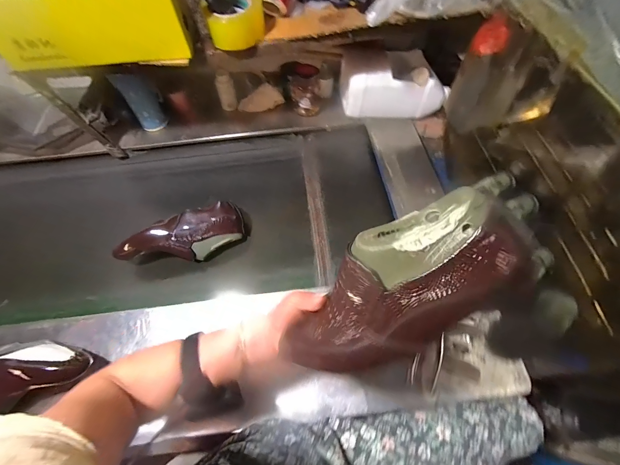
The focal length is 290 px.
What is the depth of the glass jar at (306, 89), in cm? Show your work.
Endpoints: (302, 63), (306, 116)
Actual size ≈ 14.9 cm
Size in pixels = √((306 − 302)² + (116 − 63)²) = 53 px
Distance from the camera = focal length × actual size / size in pixels = 290 × 14.9 / 53 = 81.5 cm
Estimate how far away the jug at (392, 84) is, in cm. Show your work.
Endpoints: (339, 90), (446, 89)
Actual size ≈ 30.2 cm
Size in pixels = √((446 − 339)² + (90 − 89)²) = 107 px
Distance from the camera = focal length × actual size / size in pixels = 290 × 30.2 / 107 = 81.9 cm
